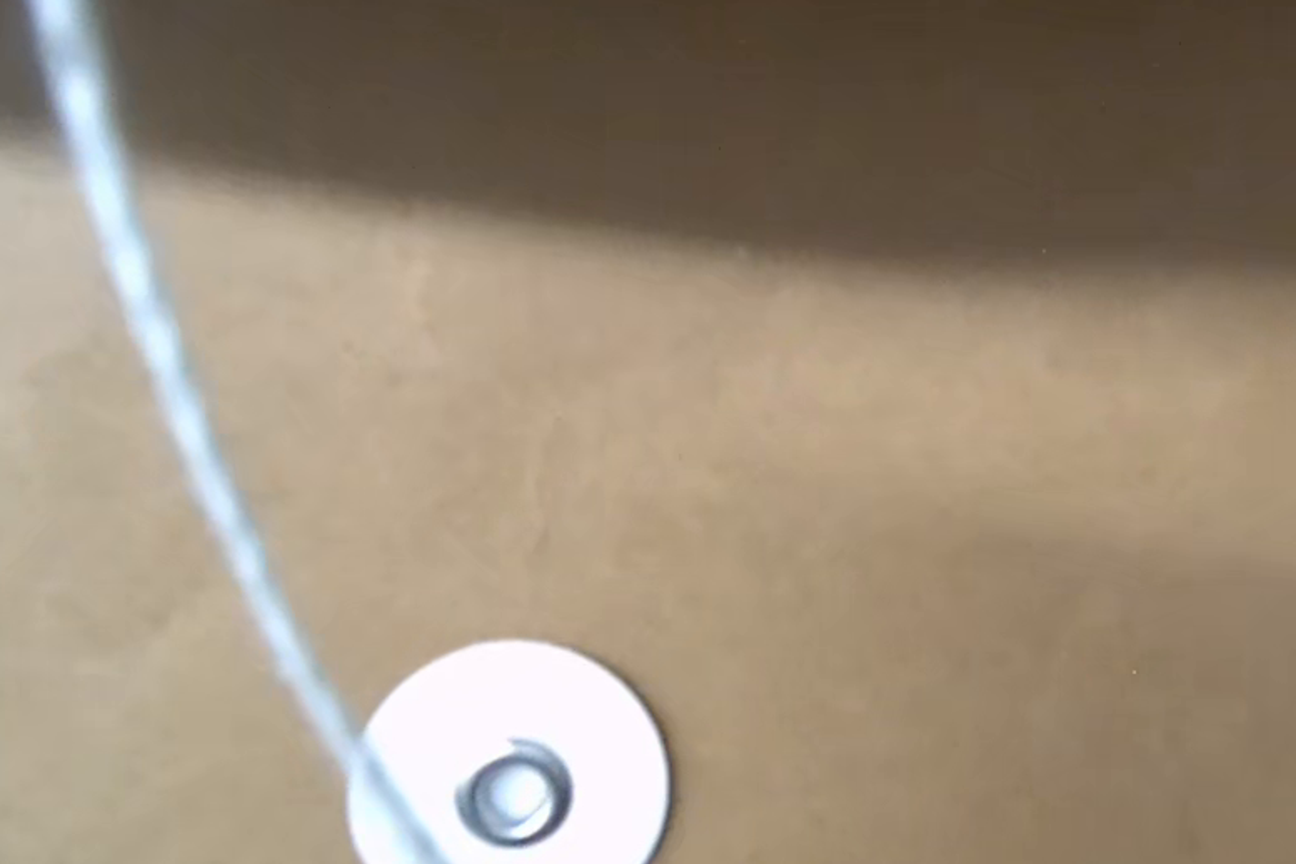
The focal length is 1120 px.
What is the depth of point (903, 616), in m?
0.088
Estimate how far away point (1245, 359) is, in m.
0.085
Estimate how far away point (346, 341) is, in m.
0.080
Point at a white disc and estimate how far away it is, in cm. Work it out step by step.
Location: (516, 739)
Endpoints: (435, 840), (641, 701)
Size in pixels = √((641 - 435)² + (840 - 701)²) = 249 px
Physical size ≈ 1.9 cm
Depth = focal length × physical size / size in pixels = 1120 × 1.9 / 249 = 8.5 cm
